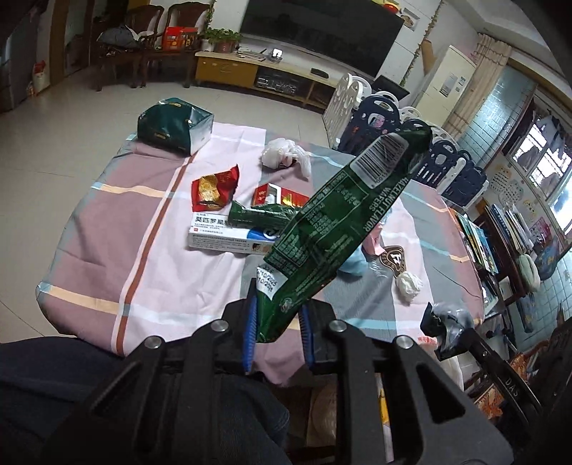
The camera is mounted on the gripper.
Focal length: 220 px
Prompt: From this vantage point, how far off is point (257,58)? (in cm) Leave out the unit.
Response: 171.5

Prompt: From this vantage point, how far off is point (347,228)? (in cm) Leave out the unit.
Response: 9.1

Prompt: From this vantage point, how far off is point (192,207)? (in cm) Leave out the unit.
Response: 33.4

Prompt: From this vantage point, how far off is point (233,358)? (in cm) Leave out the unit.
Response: 6.2

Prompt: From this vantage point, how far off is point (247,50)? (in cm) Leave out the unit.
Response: 179.2

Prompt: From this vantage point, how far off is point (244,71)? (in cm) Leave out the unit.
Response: 173.7

